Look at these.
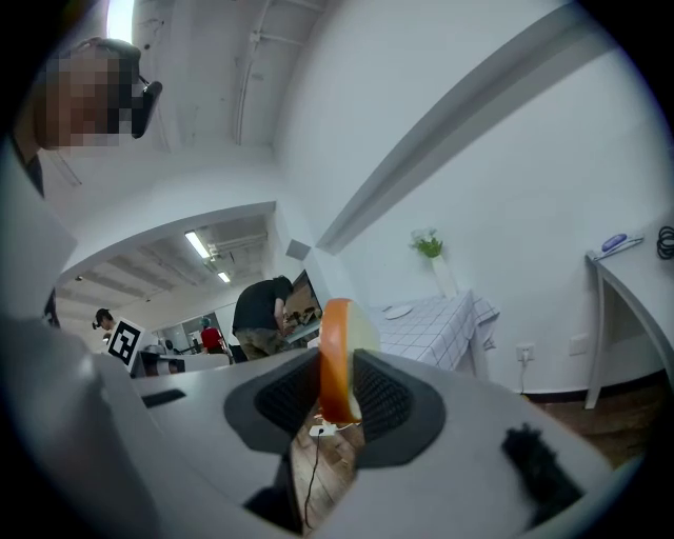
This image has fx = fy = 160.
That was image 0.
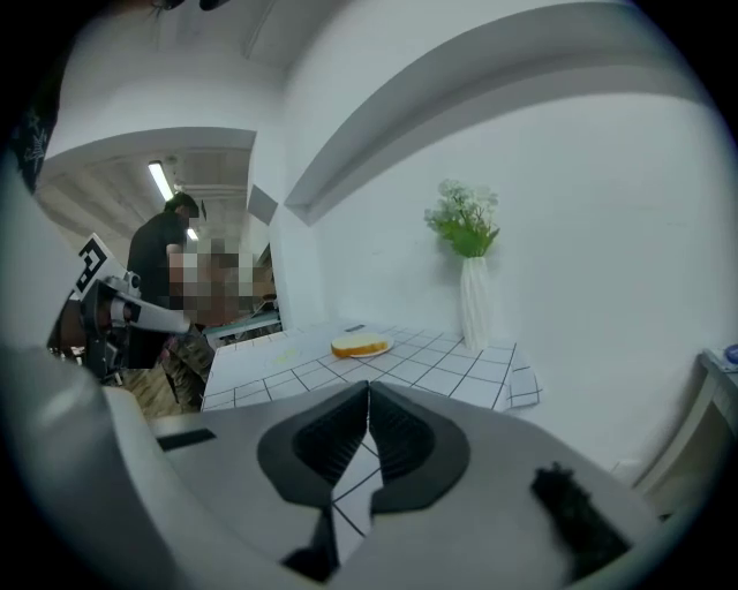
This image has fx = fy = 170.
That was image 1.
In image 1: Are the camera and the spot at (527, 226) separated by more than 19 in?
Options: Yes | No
No
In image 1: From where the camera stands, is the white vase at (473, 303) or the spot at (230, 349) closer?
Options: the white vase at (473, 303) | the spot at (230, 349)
the white vase at (473, 303)
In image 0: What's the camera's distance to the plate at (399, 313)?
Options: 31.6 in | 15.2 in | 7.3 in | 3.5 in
31.6 in
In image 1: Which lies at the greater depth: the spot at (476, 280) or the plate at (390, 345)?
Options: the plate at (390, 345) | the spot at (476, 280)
the plate at (390, 345)
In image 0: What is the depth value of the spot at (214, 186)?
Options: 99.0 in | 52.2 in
52.2 in
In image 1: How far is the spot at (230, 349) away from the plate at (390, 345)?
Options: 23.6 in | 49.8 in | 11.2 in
23.6 in
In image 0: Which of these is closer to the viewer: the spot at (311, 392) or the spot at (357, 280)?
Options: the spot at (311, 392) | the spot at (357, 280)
the spot at (311, 392)
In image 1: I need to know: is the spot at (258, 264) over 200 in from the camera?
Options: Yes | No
No
